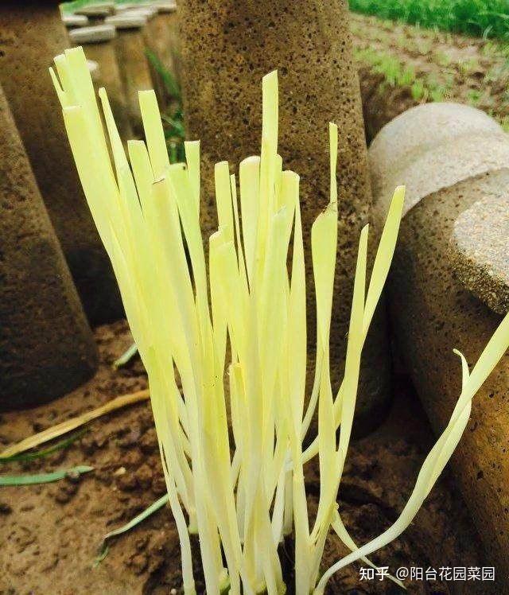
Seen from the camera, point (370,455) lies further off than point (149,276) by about 17.9 centimetres.
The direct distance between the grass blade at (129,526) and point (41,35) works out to 41.9 centimetres.
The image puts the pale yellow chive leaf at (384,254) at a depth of 50.7 centimetres.
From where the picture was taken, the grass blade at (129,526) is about 64.7 centimetres away.
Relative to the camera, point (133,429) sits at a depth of 72.8 centimetres.
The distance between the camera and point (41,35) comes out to 77.8 centimetres.
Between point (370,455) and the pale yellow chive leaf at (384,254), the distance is 22.9 centimetres.
